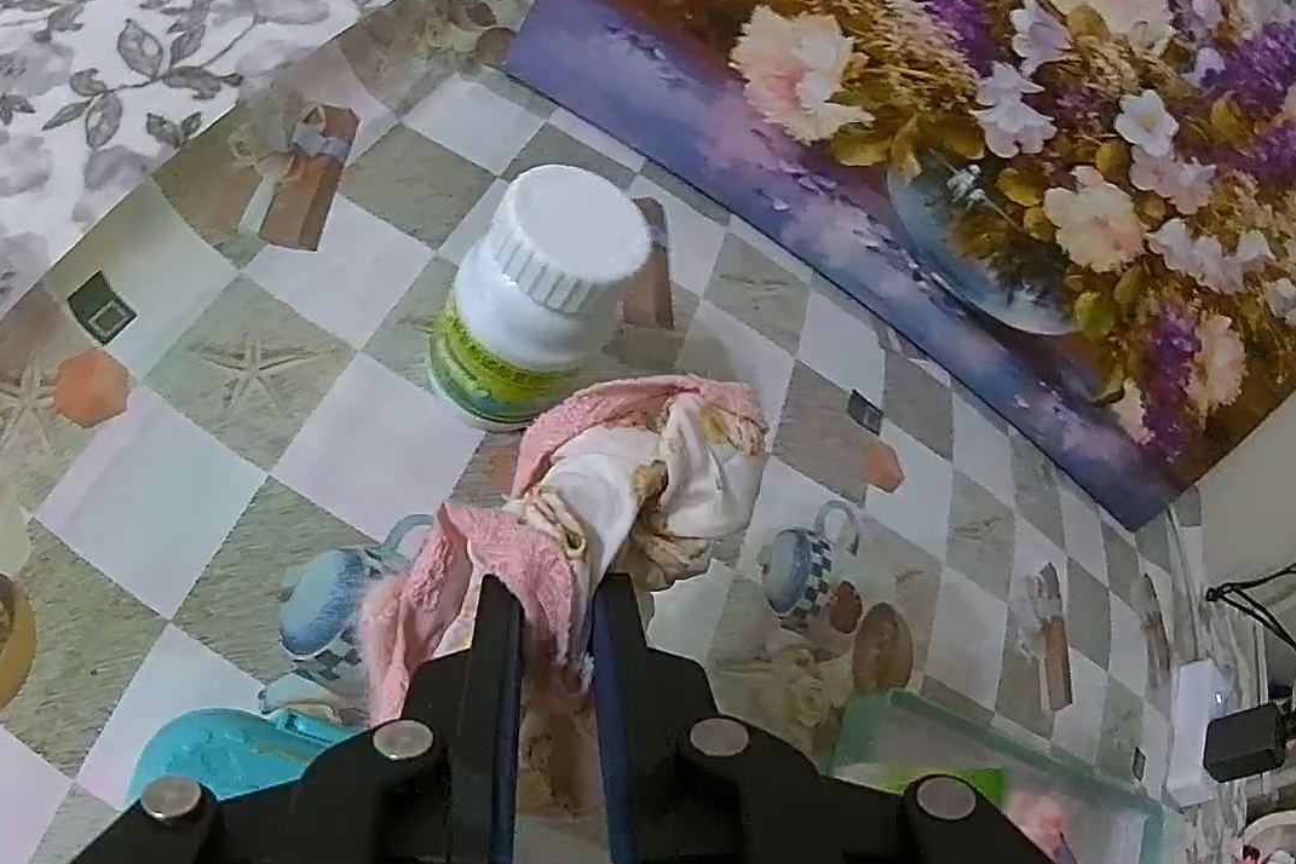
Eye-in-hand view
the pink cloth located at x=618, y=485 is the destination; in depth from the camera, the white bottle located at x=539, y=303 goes closer
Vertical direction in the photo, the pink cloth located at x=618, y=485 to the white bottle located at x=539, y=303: up.
